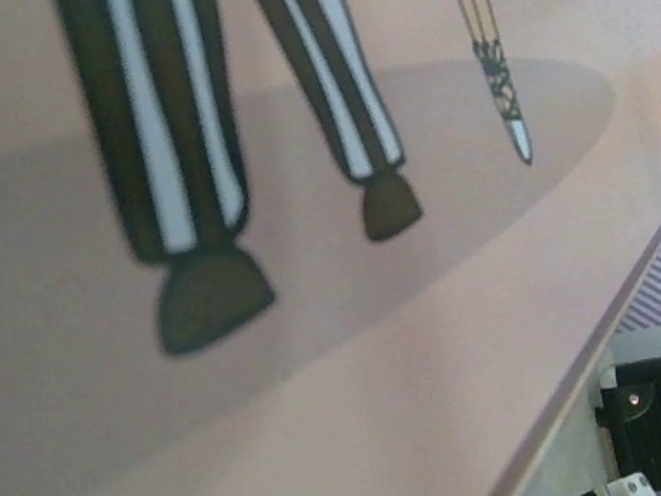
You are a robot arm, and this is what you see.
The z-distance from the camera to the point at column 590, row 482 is 43.4 cm.
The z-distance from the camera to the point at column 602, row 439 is 48.3 cm.
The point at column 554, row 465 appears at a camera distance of 37.6 cm.
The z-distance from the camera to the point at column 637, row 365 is 47.6 cm.
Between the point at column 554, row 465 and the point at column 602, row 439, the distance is 12.9 cm.
